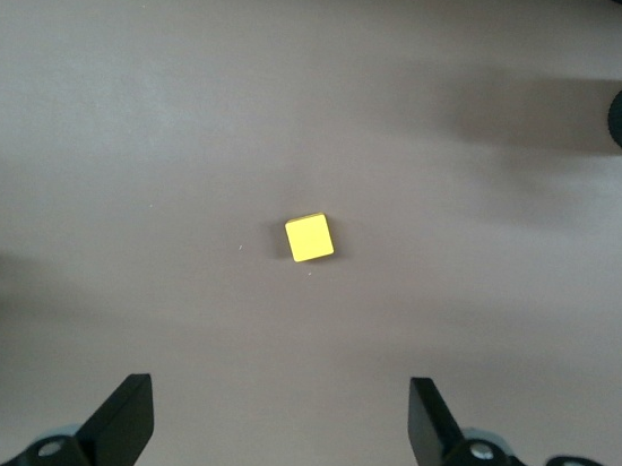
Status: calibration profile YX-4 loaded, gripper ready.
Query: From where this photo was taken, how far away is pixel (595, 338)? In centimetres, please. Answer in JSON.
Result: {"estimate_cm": 59.5}
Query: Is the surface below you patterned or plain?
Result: It's plain, with just a few tiny pale specks and some soft shadows.
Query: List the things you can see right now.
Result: I can see a small yellow cube on a grey surface, my two black gripper fingers, and part of a dark object at the right edge.
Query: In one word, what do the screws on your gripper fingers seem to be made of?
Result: Metal
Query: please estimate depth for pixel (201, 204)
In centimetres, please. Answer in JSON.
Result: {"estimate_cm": 58.1}
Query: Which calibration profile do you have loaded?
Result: The loaded calibration profile is YX-4.
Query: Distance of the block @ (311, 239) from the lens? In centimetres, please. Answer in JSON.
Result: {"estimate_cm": 53.5}
